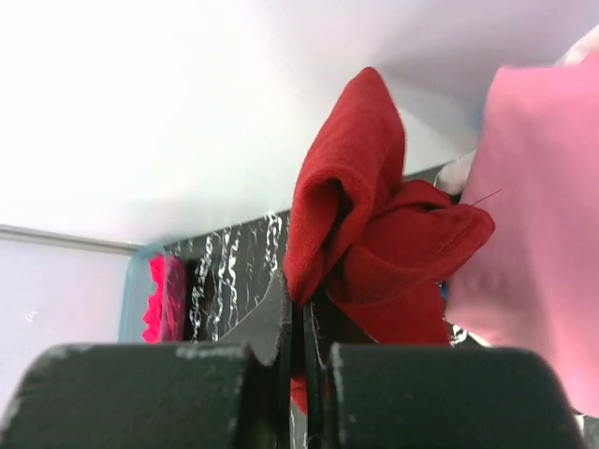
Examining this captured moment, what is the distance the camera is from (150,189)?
577 millimetres

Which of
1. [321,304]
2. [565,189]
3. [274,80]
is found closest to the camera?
[321,304]

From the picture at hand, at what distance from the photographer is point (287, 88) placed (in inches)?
12.42

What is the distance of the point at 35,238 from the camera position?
87.0cm

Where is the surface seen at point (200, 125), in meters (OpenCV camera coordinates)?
(-0.106, -0.106, 0.378)

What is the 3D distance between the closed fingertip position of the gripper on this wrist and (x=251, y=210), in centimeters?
55.4

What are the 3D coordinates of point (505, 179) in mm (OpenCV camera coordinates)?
(139, -34, 249)

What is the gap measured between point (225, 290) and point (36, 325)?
0.480 meters

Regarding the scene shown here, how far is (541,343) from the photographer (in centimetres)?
23.8

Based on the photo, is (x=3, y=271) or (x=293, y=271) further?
(x=3, y=271)

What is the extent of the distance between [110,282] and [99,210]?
0.367 metres

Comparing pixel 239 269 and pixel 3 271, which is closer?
pixel 239 269

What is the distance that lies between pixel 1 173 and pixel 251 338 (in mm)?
599

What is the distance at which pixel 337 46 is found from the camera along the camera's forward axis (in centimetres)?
26.5

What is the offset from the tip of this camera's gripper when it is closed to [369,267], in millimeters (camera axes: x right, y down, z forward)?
(27, -5, -11)

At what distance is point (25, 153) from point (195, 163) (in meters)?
0.200

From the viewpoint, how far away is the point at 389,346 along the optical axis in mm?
34

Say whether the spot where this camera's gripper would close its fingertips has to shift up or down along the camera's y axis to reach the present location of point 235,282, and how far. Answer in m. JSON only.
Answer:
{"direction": "down", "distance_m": 0.093}

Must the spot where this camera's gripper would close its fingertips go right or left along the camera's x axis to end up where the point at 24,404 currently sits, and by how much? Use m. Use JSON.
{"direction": "left", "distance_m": 0.022}

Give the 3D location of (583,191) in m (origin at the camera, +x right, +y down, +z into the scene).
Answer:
(0.167, -0.022, 0.216)

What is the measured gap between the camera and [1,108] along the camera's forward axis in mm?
342

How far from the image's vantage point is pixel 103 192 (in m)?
0.587

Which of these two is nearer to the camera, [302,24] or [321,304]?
[321,304]

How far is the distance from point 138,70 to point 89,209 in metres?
0.488

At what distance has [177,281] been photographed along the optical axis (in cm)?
87.1

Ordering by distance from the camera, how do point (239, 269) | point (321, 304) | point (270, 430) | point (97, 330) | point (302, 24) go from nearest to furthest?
point (270, 430) → point (321, 304) → point (302, 24) → point (239, 269) → point (97, 330)
